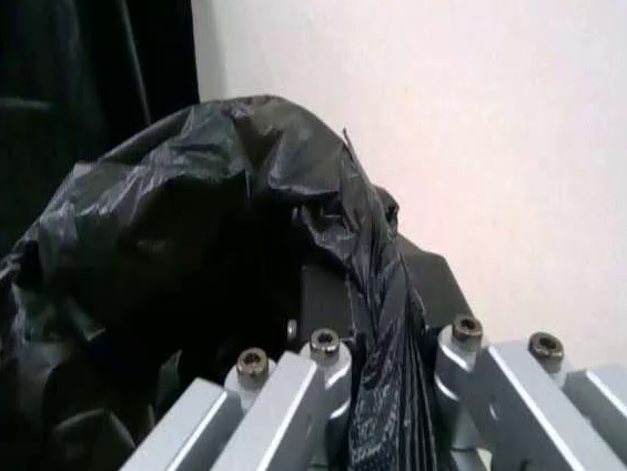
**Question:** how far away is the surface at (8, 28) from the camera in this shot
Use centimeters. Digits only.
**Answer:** 32.6

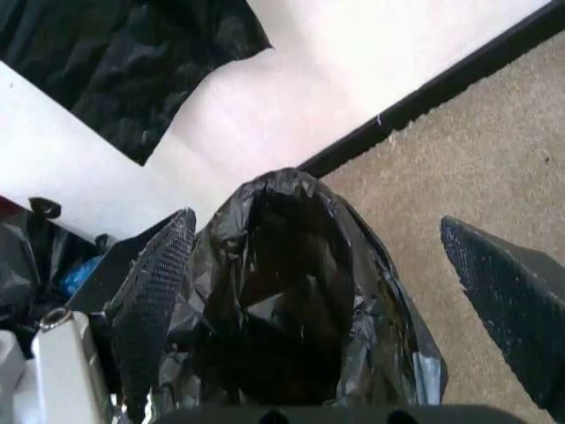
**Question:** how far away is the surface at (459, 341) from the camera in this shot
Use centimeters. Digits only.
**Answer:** 39.9

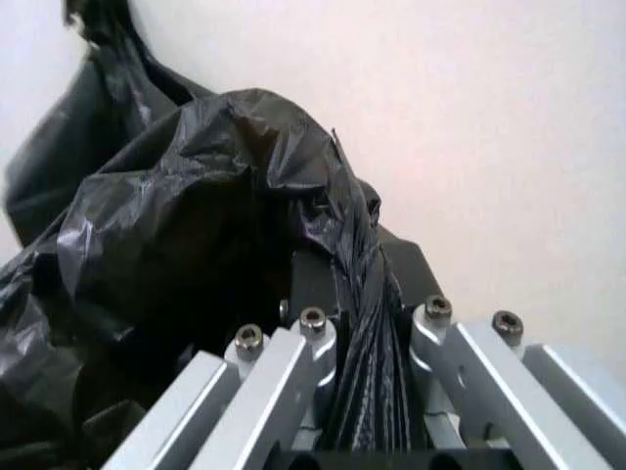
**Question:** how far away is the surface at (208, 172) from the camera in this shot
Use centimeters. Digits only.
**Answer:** 12.0

